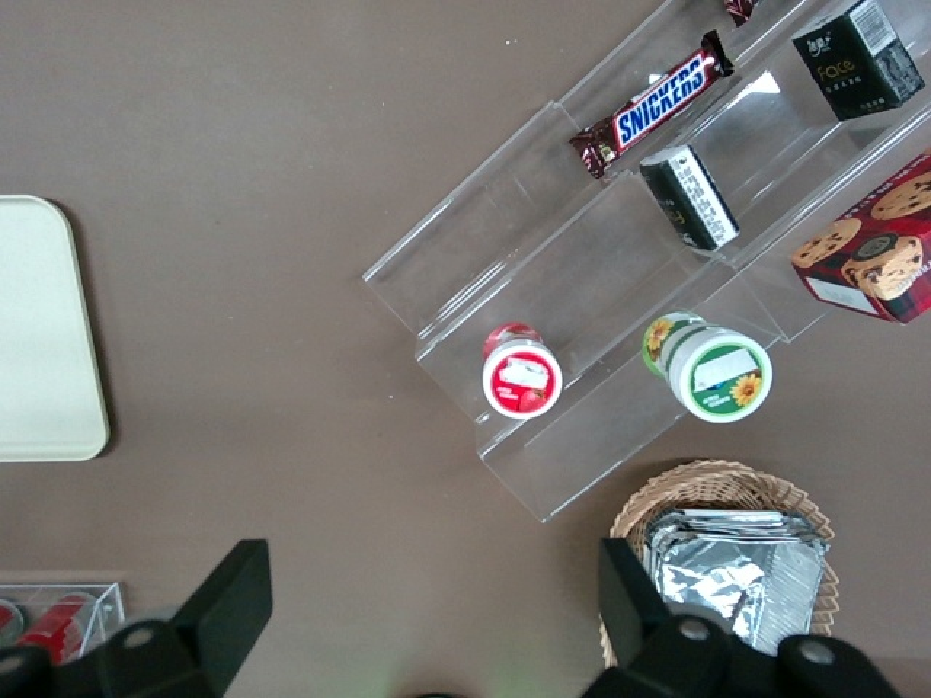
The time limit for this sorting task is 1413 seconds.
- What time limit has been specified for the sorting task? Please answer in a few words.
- 1413 seconds
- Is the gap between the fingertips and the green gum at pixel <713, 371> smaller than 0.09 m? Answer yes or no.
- no
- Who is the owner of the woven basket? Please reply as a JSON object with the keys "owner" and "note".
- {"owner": null, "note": "The owner cannot be determined from the photo."}
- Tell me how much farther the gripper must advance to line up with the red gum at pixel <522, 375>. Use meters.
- 0.238 m
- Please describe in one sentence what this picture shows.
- The picture shows a brownish-grey surface seen from above, with a clear stepped rack holding packaged goods, a woven container with a silvery packet, a pale rounded panel at the left, and black gripper parts at the lower edge.
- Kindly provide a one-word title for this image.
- Snacks
